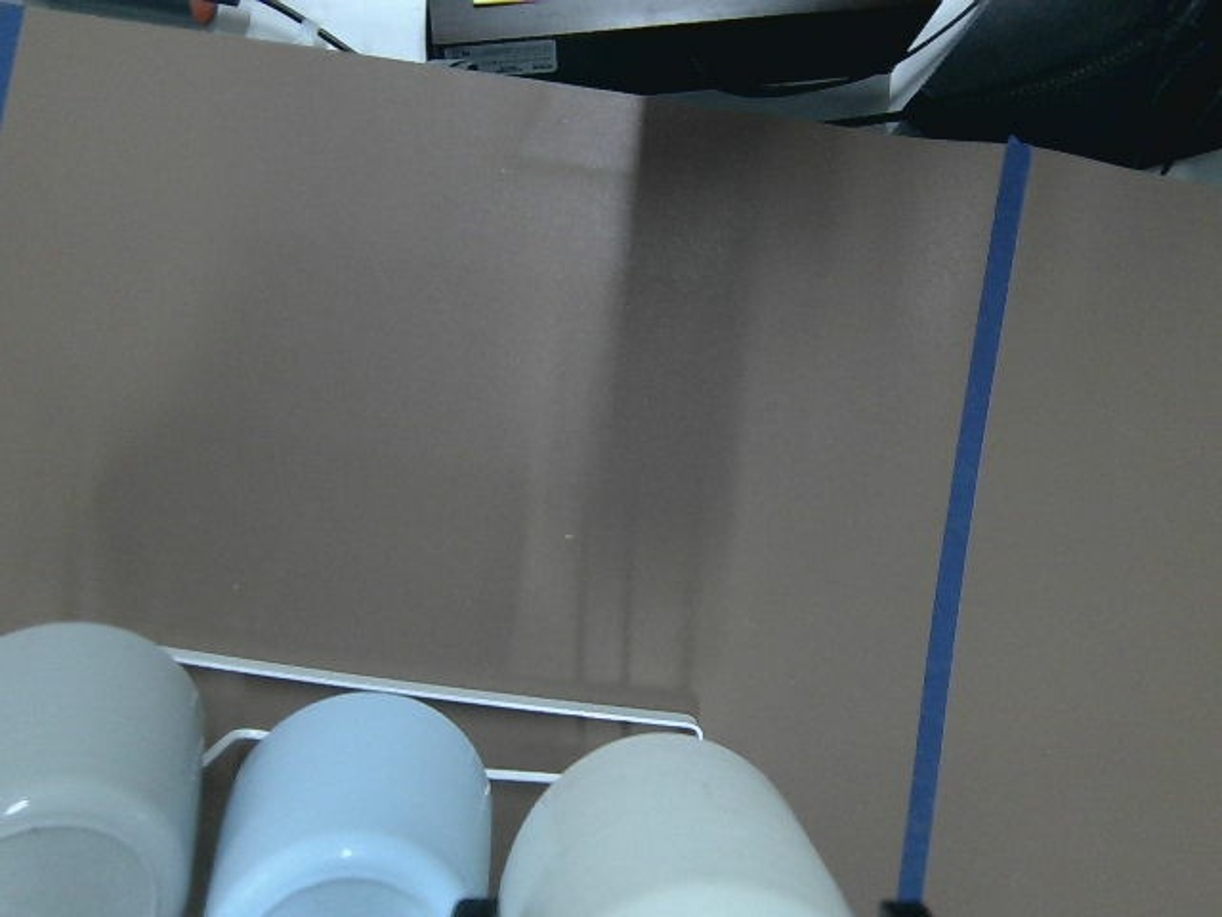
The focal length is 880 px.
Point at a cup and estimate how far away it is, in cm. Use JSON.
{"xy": [329, 849], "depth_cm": 18.9}
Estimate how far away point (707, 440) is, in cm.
34.7
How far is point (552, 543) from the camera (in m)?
0.343
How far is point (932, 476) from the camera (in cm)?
34.9
